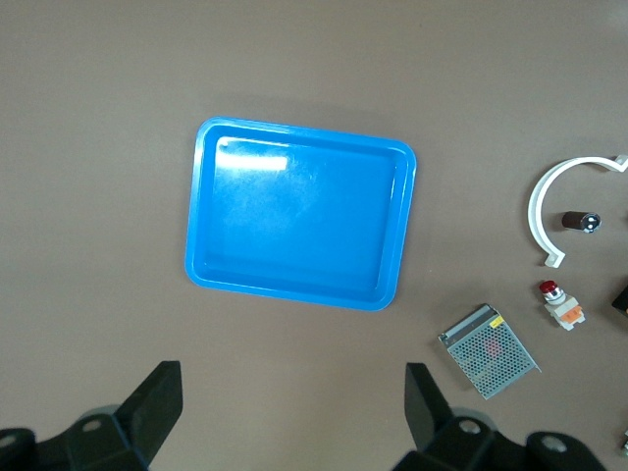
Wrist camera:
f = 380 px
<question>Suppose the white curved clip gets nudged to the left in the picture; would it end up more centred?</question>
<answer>yes</answer>
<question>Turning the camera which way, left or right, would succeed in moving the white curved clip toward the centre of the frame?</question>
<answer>right</answer>
